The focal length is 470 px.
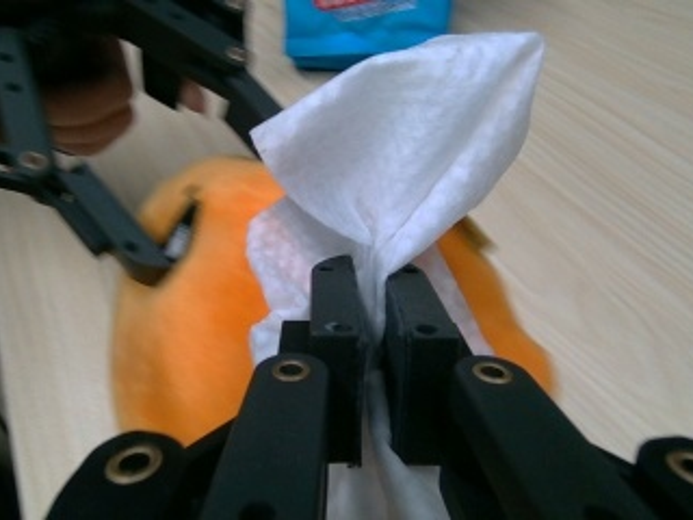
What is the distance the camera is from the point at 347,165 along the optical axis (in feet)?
0.351

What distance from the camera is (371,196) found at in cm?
10.6

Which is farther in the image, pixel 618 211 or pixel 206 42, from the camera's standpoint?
pixel 618 211

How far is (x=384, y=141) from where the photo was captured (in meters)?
0.106

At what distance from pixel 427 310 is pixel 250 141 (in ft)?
0.364

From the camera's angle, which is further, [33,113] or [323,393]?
[33,113]

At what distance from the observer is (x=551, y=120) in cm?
30.4

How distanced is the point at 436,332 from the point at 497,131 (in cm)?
4.9

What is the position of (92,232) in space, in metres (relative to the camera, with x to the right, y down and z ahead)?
(-0.072, -0.008, 0.128)

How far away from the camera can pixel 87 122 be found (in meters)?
0.187

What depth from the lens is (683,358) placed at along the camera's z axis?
20.3 cm

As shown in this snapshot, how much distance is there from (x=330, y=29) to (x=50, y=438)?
0.939 ft

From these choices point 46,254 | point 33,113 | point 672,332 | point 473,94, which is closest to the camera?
point 473,94

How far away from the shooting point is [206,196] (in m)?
0.126

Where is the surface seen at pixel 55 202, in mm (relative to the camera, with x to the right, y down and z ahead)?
(-84, -16, 129)

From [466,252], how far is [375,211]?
0.087ft

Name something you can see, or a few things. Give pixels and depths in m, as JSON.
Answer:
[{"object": "plush", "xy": [182, 326], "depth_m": 0.102}, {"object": "wipe", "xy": [410, 131], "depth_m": 0.105}]

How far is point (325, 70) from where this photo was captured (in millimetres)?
345
